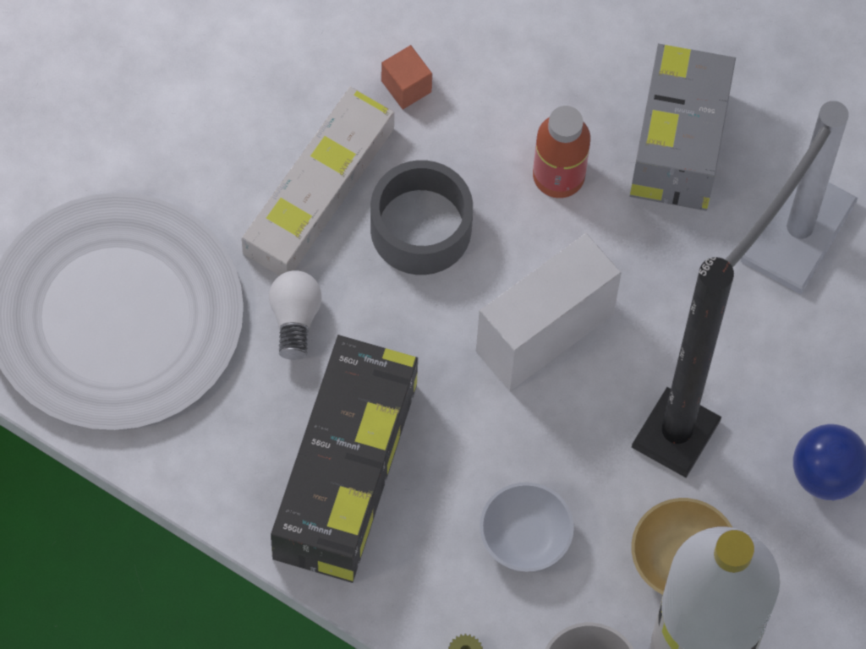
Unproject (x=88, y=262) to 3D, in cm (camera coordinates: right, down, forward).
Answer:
(-30.9, -5.6, 302.6)

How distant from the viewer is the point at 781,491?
296.2 cm

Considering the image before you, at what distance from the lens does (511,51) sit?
3119mm

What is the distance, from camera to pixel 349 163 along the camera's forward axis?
3.032 m

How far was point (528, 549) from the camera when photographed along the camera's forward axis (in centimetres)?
293.2

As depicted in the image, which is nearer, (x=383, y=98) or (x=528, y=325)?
(x=528, y=325)

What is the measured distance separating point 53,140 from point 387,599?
1.748 ft

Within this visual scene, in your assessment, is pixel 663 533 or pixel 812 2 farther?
pixel 812 2

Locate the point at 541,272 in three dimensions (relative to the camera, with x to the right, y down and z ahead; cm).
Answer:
(9.4, -4.5, 293.0)

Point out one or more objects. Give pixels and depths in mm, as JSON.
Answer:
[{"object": "plate", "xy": [117, 311], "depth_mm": 3009}, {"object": "bottle", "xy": [561, 153], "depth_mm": 2986}]

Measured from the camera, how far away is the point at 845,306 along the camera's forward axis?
119.28 inches

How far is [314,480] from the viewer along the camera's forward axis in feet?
9.458

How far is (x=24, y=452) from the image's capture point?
3.856 m

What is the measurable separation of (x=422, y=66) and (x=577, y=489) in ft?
1.370

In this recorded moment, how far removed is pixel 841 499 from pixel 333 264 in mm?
501

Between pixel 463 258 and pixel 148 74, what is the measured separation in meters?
0.341

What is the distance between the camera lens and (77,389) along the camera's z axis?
2.974m
